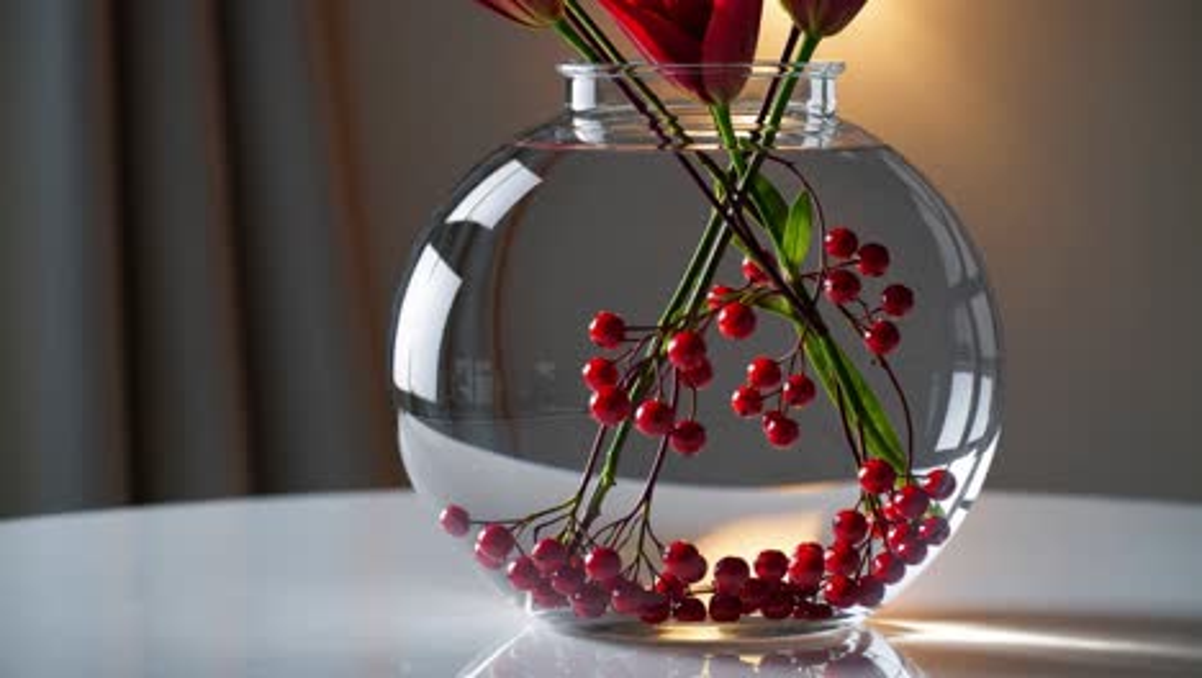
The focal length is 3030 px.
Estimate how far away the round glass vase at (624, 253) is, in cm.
93.5
